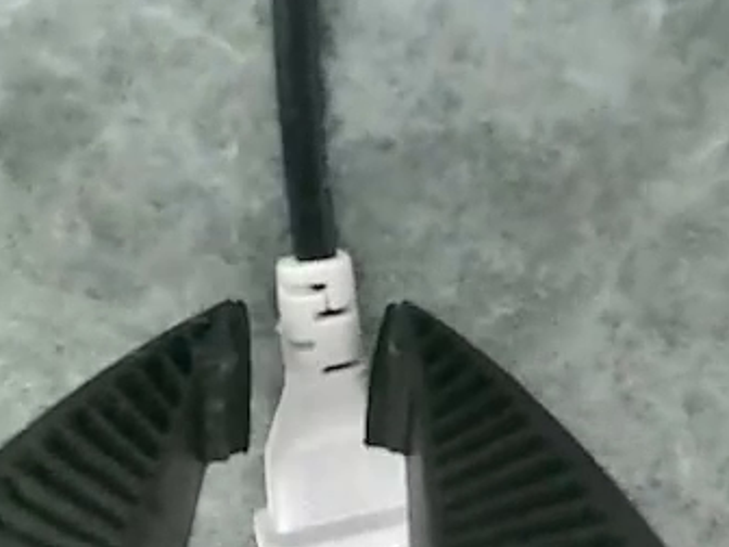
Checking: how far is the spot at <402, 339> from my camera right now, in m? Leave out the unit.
0.122
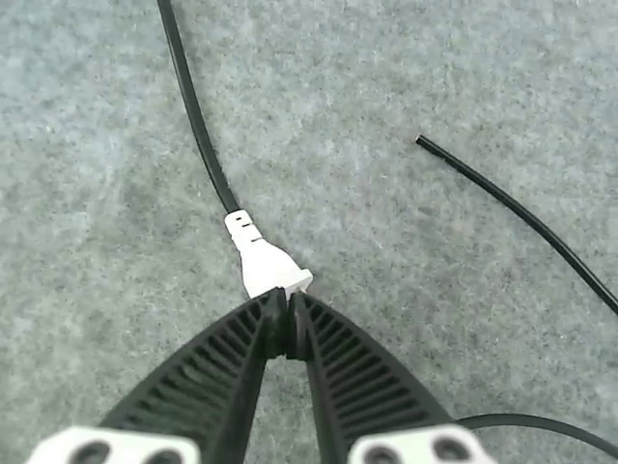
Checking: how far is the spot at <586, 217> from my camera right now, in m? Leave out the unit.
0.206
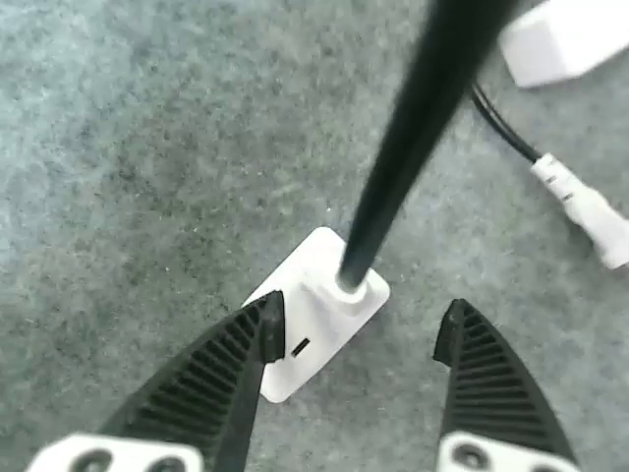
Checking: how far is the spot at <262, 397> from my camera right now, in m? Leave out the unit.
0.154
